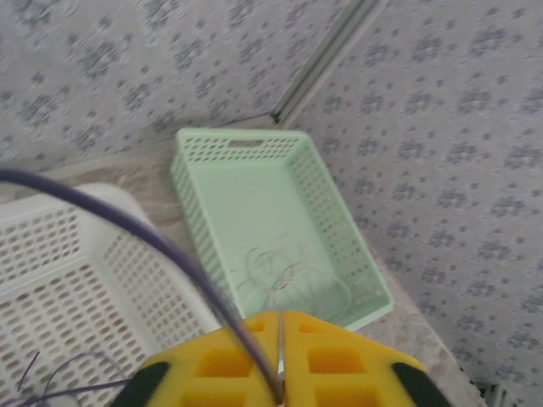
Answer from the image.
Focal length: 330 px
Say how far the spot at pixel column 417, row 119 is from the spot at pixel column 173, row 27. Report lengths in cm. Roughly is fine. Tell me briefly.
Approximately 43cm.
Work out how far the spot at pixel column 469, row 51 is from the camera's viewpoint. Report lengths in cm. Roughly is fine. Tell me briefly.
51cm.
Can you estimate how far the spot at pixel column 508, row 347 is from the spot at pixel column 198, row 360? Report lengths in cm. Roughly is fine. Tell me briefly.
Around 77cm, point to point.
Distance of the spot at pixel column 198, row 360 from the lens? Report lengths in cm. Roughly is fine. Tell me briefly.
Approximately 6cm.
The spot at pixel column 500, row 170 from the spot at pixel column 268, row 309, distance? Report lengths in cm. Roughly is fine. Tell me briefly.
Close to 44cm.
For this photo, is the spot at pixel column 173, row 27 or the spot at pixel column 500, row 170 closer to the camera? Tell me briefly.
That would be the spot at pixel column 173, row 27.
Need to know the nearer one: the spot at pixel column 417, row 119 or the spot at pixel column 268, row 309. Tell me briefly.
The spot at pixel column 268, row 309.
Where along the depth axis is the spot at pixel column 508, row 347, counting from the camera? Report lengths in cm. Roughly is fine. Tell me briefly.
Maybe 63cm.
